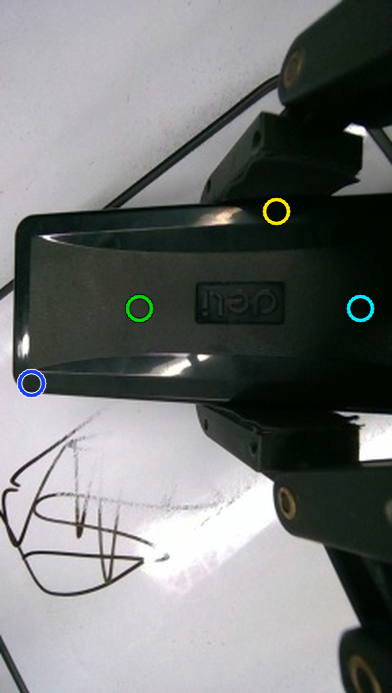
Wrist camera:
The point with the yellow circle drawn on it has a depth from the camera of 74mm.
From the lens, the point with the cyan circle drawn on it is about 71mm away.
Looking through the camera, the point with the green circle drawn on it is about 80mm away.
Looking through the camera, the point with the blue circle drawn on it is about 86mm away.
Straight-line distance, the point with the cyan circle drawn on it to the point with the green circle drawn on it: 46mm.
